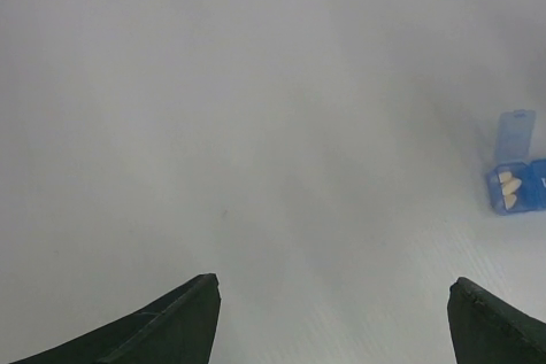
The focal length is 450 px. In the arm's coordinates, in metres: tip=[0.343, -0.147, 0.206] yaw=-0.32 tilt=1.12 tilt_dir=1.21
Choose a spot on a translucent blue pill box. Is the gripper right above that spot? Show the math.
Translucent blue pill box: pixel (545, 184)
Where the gripper would land: (312, 319)
Offset right in the image: about 0.177 m
Offset up in the image: about 0.101 m
Image right, in the arm's axes = (cos(yaw), sin(yaw)) = (cos(-0.32), sin(-0.32)) = (0.949, -0.315)
Image up, in the arm's axes = (-sin(yaw), cos(yaw)) = (0.315, 0.949)
Move = offset right * image right + offset up * image up = 0.177 * (0.949, -0.315) + 0.101 * (0.315, 0.949) = (0.200, 0.040) m
Target = tip + move = (0.343, -0.147) + (0.200, 0.040) = (0.543, -0.107) m
Distance to move = sqrt(0.200^2 + 0.040^2) = 0.204 m
Lined up (within 0.02 m)? 0.204 >= 0.02, so no
